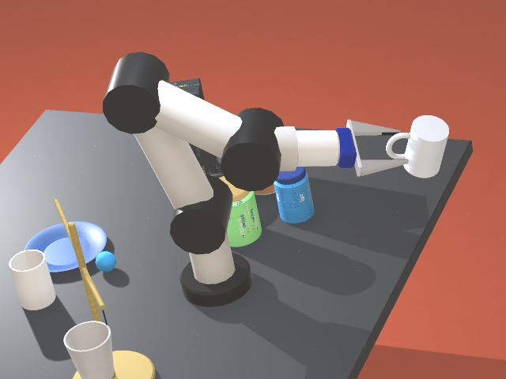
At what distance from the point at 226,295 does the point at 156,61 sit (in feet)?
1.520

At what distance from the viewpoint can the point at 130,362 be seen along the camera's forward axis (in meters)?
3.416

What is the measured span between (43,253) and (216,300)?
0.351 metres

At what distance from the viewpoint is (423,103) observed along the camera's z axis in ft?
17.084

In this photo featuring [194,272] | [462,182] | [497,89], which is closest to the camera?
[194,272]

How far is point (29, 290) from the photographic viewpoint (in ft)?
11.785

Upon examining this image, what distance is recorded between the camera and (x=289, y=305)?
349.8cm

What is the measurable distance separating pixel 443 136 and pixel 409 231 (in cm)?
35.2

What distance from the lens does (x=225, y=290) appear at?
11.525 feet

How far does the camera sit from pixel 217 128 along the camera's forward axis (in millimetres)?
3284

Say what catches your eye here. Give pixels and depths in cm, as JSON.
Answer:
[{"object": "jar", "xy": [294, 196], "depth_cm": 366.5}, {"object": "mug", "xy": [423, 146], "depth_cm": 331.9}]

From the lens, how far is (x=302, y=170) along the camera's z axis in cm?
366.2

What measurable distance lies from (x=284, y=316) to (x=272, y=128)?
38.3 centimetres

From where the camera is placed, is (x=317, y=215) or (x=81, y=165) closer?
(x=317, y=215)

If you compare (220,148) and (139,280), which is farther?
(139,280)

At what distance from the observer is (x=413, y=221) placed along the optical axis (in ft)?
11.976

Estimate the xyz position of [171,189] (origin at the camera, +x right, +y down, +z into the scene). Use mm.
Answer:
(-145, 1, 3423)

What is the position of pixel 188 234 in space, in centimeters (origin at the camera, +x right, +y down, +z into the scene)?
(-11.6, 8.1, 345.2)
